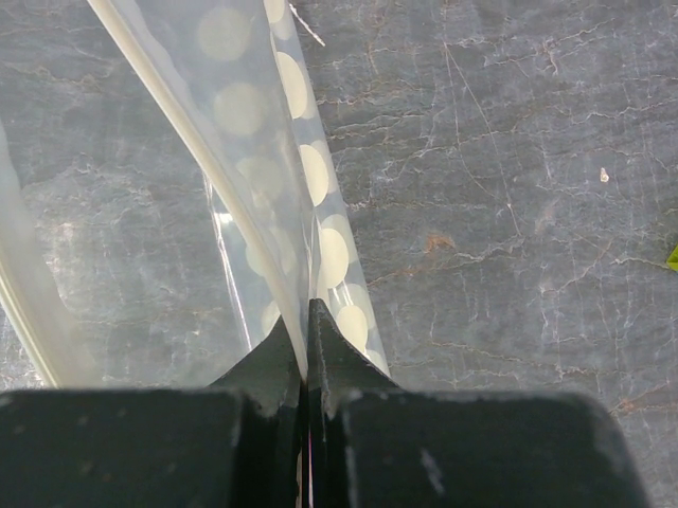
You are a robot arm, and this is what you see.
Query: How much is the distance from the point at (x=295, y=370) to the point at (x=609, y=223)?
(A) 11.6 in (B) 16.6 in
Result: A
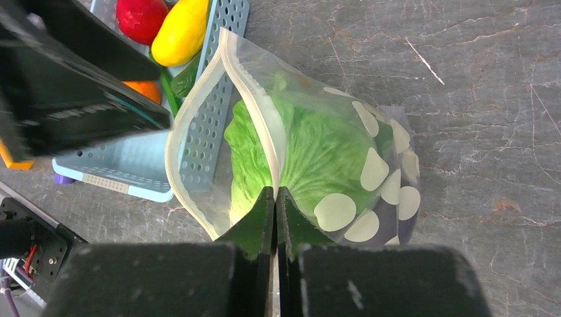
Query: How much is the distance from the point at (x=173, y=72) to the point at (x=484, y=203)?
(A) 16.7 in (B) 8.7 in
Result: A
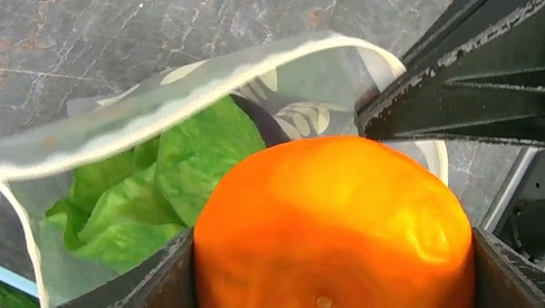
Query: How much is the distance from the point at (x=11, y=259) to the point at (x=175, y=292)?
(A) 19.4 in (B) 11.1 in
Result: B
